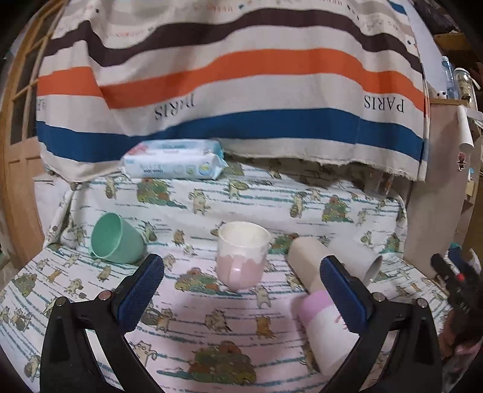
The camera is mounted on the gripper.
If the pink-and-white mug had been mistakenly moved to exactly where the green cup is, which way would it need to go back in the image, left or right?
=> right
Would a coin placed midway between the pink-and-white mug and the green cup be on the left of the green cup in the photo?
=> no
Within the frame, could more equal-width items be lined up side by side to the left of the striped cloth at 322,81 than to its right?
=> yes
